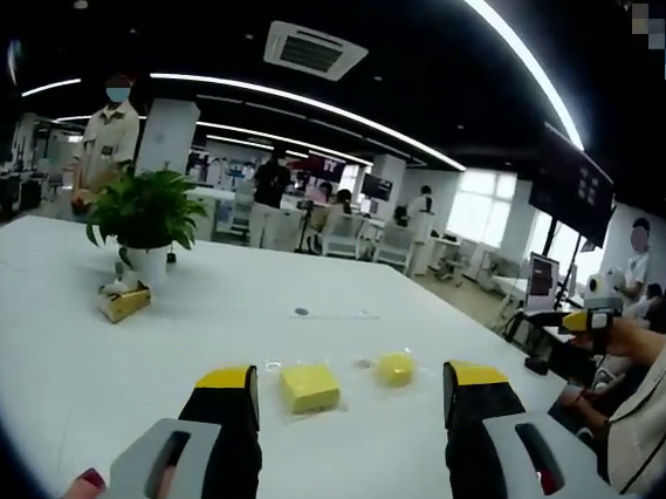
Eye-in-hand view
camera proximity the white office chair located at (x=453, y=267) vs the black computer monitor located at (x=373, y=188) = black computer monitor
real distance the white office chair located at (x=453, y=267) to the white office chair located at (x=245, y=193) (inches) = 159
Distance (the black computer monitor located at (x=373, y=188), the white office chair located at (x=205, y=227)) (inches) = 105
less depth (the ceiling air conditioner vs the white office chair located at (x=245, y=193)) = ceiling air conditioner
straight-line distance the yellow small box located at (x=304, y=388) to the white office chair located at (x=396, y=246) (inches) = 128
